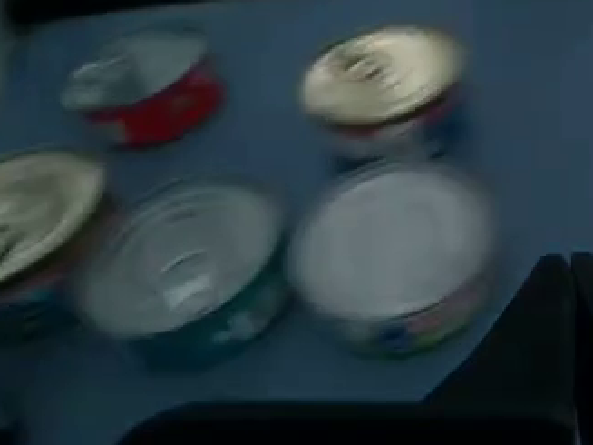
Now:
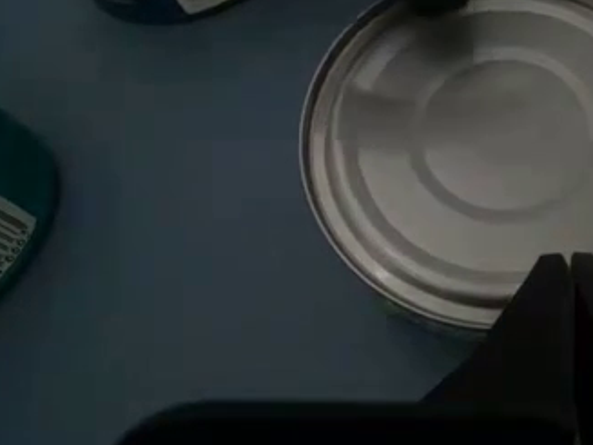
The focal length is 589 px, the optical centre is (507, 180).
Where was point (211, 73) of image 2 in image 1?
hidden
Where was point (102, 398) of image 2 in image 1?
hidden
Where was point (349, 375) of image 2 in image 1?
out of view
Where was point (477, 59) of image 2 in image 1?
hidden
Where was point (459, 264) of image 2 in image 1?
hidden
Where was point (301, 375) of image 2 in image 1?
out of view
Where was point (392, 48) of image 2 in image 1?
hidden
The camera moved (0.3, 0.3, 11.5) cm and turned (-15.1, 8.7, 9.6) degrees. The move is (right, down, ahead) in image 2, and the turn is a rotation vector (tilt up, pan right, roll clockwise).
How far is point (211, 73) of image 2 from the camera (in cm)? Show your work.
Match in image 1: hidden, so can't triangulate
Depth ≈ 19.2 cm
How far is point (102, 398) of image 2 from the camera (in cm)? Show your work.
Match in image 1: hidden, so can't triangulate
Depth ≈ 14.5 cm
